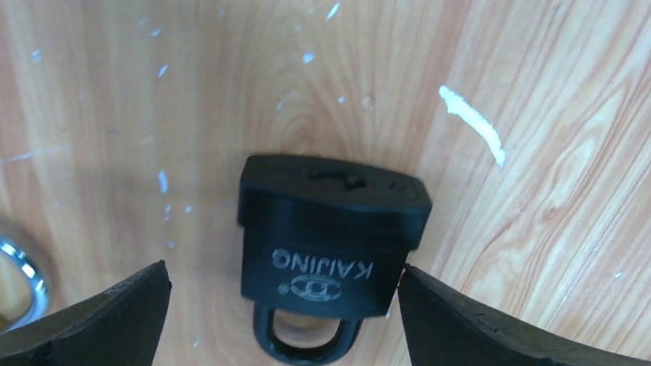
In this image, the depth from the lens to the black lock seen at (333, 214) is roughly 11 cm.
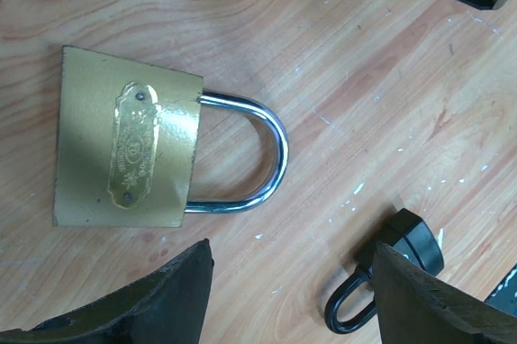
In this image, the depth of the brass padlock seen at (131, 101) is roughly 15 cm.
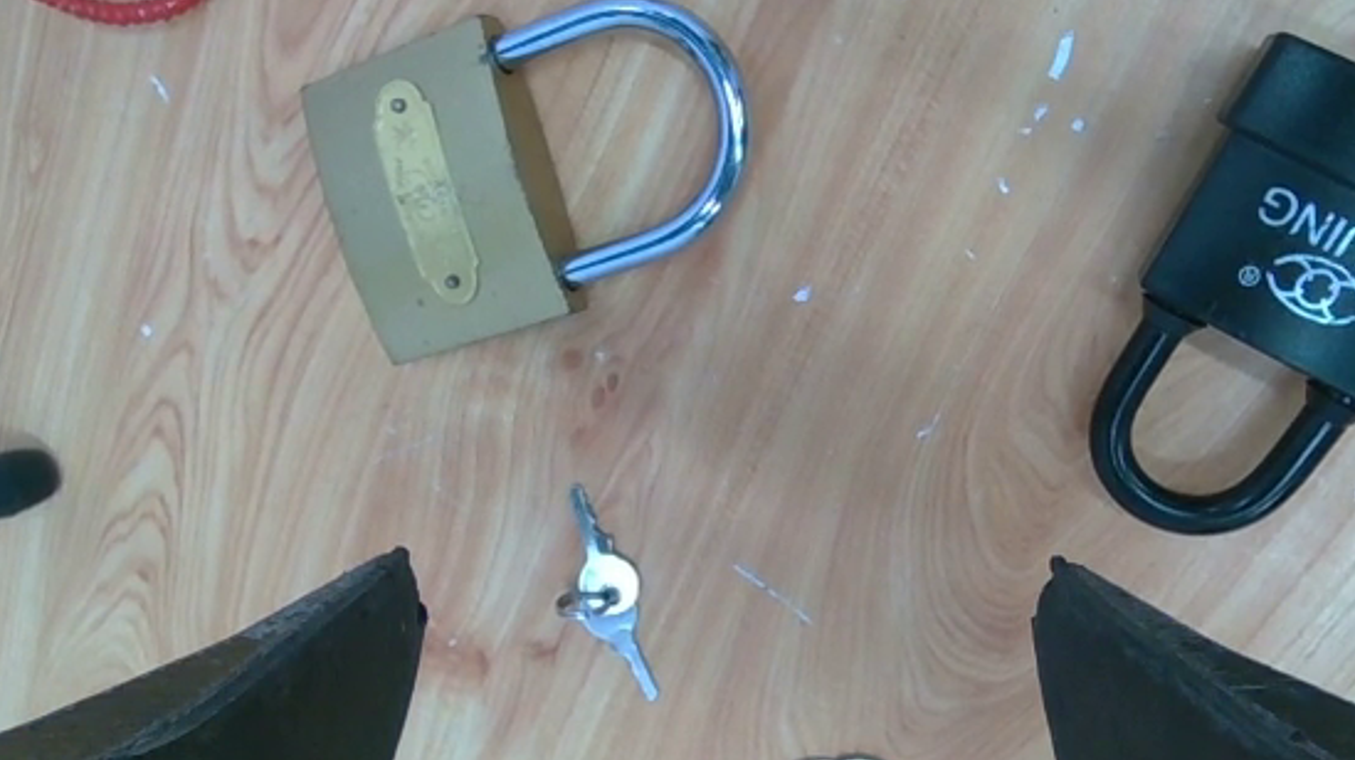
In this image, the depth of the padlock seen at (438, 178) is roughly 23 cm.
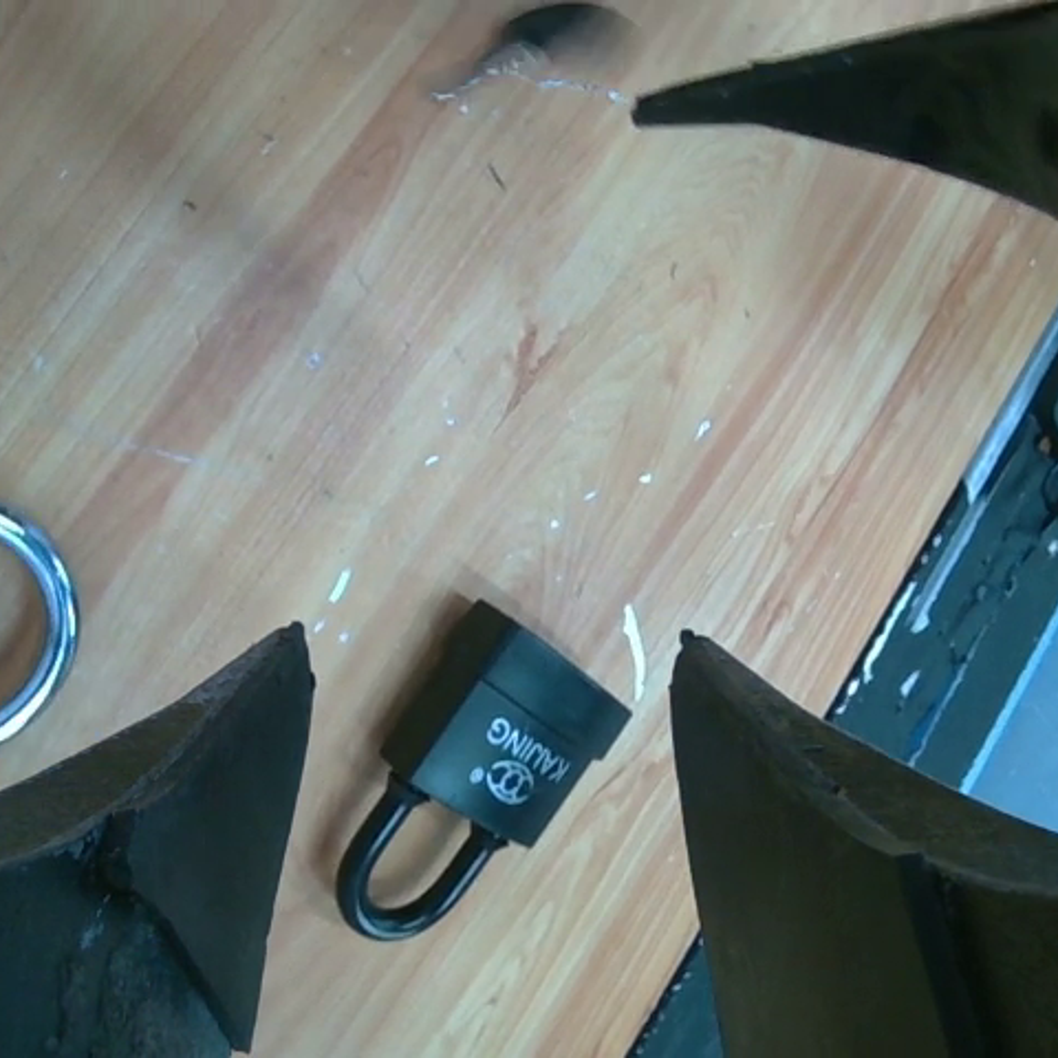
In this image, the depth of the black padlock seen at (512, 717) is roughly 24 cm.
